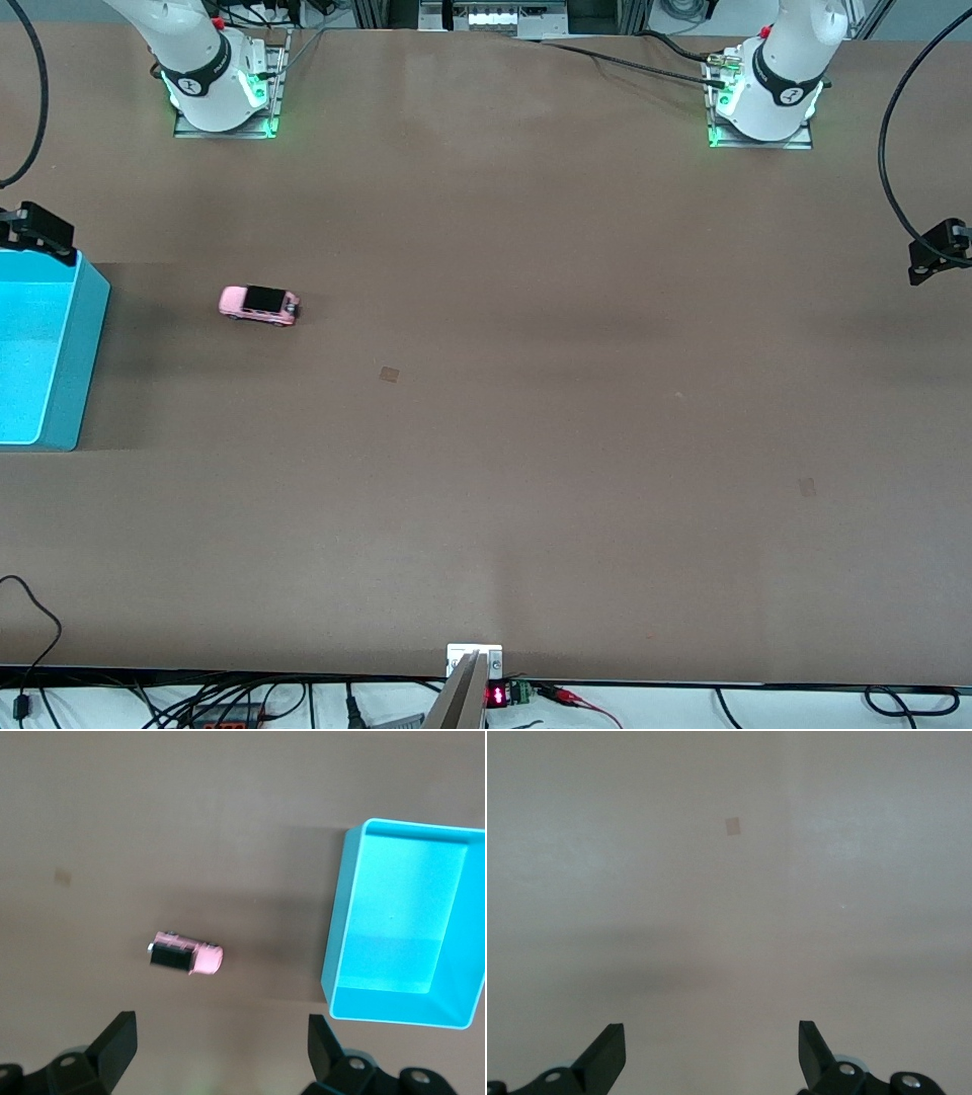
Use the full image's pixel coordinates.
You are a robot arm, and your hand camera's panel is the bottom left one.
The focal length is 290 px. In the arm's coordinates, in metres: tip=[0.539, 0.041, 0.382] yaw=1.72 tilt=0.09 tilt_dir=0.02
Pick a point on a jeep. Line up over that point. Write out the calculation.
Jeep: pixel (186, 953)
Spot straight below the gripper: (238, 904)
Error right in the picture ≈ -0.086 m
Error up in the picture ≈ -0.067 m
Picture right, in the arm's axes = (cos(yaw), sin(yaw)) = (cos(1.72), sin(1.72)) = (-0.149, 0.989)
Picture up, in the arm's axes = (-sin(yaw), cos(yaw)) = (-0.989, -0.149)
Move = error right * picture right + error up * picture up = -0.086 * (-0.149, 0.989) + (-0.067) * (-0.989, -0.149) = (0.079, -0.075) m
New position = tip + move = (0.539, 0.041) + (0.079, -0.075) = (0.618, -0.034) m
Distance to move = sqrt(0.079^2 + (-0.075)^2) = 0.109 m
Already lined up (within 0.02 m)? 0.109 >= 0.02, so no
